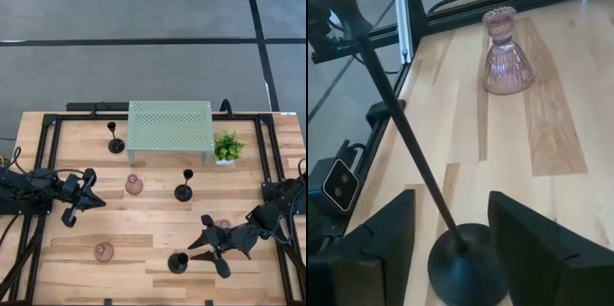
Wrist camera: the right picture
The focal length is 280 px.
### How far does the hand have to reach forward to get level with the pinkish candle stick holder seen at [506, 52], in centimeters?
about 26.8 centimeters

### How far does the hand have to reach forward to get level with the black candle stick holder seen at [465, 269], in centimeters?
about 6.7 centimeters

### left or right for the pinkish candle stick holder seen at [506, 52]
right

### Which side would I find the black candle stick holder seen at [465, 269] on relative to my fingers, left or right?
right

